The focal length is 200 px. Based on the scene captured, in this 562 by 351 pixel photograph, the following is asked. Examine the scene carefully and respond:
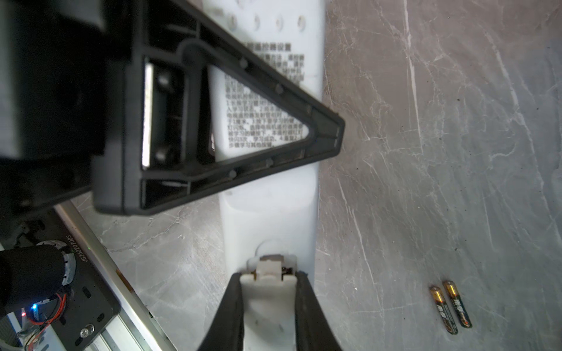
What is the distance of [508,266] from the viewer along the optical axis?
23.0 centimetres

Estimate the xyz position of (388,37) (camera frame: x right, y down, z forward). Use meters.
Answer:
(0.167, -0.183, 0.289)

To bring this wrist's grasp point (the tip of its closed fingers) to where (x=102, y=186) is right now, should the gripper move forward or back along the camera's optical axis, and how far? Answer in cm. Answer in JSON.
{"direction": "back", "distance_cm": 3.4}

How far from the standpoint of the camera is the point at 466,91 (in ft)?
0.878

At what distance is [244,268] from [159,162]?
0.205 feet

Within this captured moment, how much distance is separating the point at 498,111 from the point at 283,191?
348 millimetres

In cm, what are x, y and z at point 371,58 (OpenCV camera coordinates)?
(14.0, -15.2, 28.5)

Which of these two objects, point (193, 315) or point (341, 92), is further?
point (341, 92)

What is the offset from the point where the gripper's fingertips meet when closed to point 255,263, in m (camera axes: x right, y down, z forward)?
(-0.008, -0.007, 0.002)

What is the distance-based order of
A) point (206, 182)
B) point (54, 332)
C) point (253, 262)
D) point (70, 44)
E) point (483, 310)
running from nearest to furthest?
point (70, 44) → point (206, 182) → point (253, 262) → point (483, 310) → point (54, 332)

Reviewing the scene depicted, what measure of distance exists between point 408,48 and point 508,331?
13.58 inches

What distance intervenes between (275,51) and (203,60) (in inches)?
1.10

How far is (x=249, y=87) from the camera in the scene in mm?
75

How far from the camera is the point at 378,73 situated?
28.0 centimetres

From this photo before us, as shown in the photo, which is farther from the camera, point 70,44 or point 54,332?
point 54,332

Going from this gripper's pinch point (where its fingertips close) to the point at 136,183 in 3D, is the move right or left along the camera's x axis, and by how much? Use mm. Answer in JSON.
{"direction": "left", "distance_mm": 41}

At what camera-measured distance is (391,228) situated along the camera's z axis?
0.802ft

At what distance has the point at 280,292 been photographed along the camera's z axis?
0.267 feet

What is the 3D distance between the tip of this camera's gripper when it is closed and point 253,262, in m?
0.013

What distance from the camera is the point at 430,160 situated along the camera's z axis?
255 millimetres

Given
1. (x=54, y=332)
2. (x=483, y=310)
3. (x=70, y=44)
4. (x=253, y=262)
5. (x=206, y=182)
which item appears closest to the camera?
(x=70, y=44)

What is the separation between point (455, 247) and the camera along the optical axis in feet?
0.776

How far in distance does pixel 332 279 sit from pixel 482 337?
17.0 cm

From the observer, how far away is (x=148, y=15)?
5.5cm

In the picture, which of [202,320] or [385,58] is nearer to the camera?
[202,320]

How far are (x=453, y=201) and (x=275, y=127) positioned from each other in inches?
11.06

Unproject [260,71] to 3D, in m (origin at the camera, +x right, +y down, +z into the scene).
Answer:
(-0.005, -0.034, 0.073)
